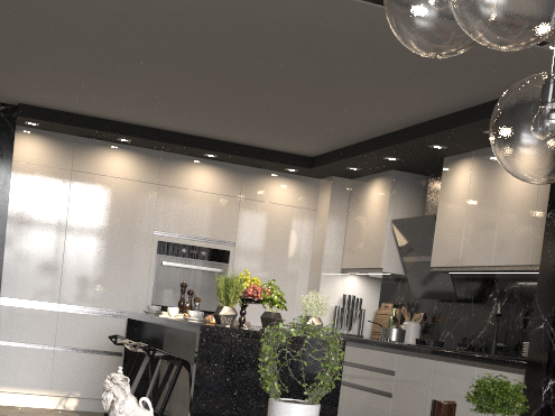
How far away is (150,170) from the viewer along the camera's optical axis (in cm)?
872

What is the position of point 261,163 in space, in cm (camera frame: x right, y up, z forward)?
(-13, 37, 874)

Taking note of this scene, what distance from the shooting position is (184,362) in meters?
5.85

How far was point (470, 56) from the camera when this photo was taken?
5118 mm

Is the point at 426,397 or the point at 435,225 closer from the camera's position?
the point at 426,397

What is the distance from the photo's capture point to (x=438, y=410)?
163 inches

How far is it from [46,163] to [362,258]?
2750mm

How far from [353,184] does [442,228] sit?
1831 mm

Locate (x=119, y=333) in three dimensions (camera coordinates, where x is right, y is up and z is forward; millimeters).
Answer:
(-1372, -1081, 8526)

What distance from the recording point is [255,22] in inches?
199

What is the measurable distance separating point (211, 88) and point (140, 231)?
2408 millimetres

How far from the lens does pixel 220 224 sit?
889 cm

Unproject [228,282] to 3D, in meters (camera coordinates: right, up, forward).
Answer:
(-0.29, -0.43, 5.72)

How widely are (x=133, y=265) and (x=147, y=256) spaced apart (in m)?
0.14

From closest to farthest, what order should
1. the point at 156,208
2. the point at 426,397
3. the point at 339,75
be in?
the point at 339,75, the point at 426,397, the point at 156,208

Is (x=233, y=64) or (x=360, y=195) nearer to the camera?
(x=233, y=64)

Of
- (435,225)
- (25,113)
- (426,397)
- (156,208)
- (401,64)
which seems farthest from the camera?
(156,208)

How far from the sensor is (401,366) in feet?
23.1

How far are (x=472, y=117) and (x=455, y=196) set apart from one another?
1.08 meters

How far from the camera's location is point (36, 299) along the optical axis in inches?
328

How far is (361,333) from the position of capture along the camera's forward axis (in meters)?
8.87

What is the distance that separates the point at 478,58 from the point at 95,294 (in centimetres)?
447

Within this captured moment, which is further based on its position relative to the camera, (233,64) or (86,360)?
(86,360)
